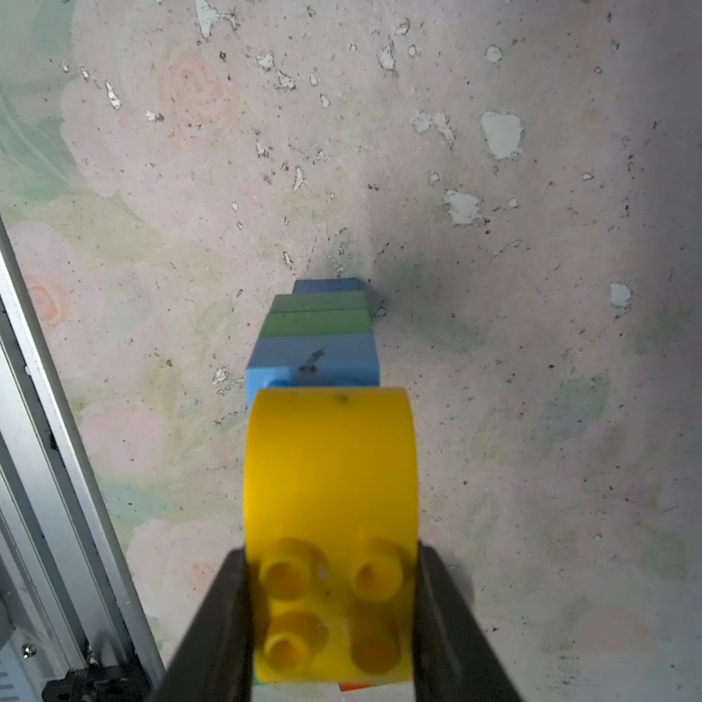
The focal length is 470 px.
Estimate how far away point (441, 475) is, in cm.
27.7
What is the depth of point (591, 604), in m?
0.31
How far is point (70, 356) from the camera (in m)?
0.25
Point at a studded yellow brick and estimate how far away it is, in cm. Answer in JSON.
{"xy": [330, 441], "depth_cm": 8.6}
